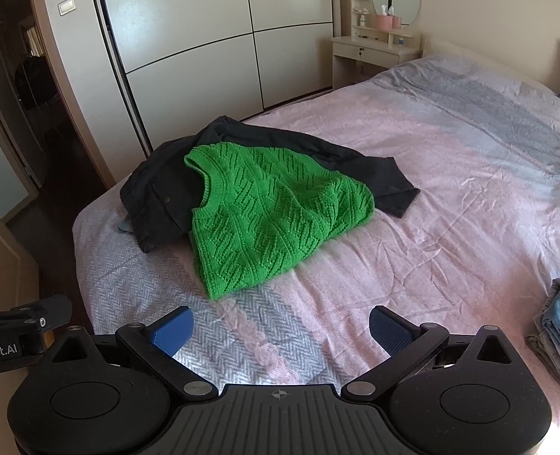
Let me know the depth of pixel column 446, row 127. In cm, please. Round it. Write numbers in words. eighty-five centimetres
Give the depth of pixel column 282, row 72 relative to the camera. In cm, please. Round it. Write numbers in words. one hundred eighty-one centimetres
Verify: pixel column 176, row 258 has smaller depth from the camera than pixel column 384, row 16. True or false? true
Find the distance between pixel column 122, row 107 and the camera. In cm, please. Round it. Write numbers in words. one hundred twenty-seven centimetres
Could you figure out which of pixel column 233, row 66 and pixel column 162, row 277 is farther away? pixel column 233, row 66
So how far is pixel column 384, row 16 from pixel column 282, row 72 in cm? Round it. Write numbers in words. eighty-nine centimetres
What is the distance between pixel column 122, row 107 and pixel column 233, row 66, measured point to point in cm? Round it. Write numbers in words. seventy-five centimetres
